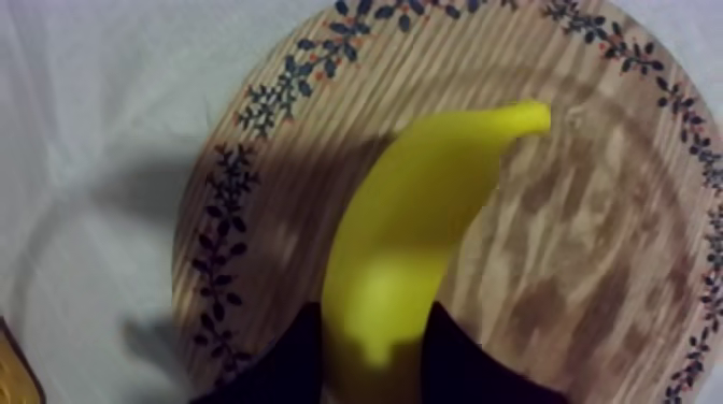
Give the depth of the spot at pixel 175,235 relative to the camera. A rough figure will do.
Answer:
I'd estimate 0.18 meters.
I need to know: is the spot at pixel 561,349 over 0.1 meters from the camera?
Answer:
Yep.
Depth of the spot at pixel 605,202 from the viewer? A rough figure will do.
Answer:
Somewhere near 0.19 meters.
I want to know how far the spot at pixel 201,138 is from the camera. A rough figure will do.
Answer:
Its depth is about 0.19 meters.
camera to the spot at pixel 228,345 distance pls
A rough figure will do.
Answer:
Somewhere near 0.19 meters.
How far off is the spot at pixel 605,202 from the spot at pixel 201,138? A rough figure will do.
Answer:
Around 0.21 meters, point to point.
What distance is the spot at pixel 703,154 from the camera at? A rough figure will do.
Answer:
About 0.18 meters from the camera.
How much distance separates the camera from the spot at pixel 281,153? A rough figure will do.
Answer:
Approximately 0.18 meters.
